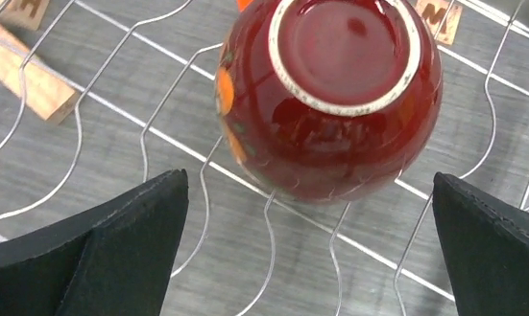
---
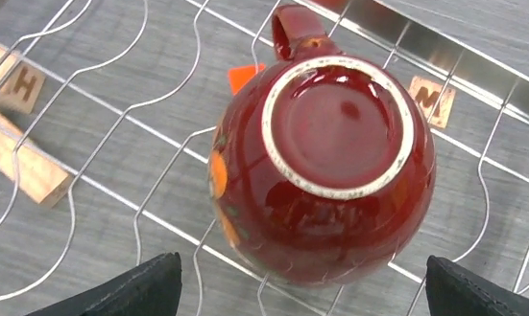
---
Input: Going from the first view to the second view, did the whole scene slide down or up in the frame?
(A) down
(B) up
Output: (A)
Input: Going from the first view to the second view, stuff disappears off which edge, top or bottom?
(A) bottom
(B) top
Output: (A)
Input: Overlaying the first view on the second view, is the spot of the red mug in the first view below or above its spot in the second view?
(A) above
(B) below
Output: (A)
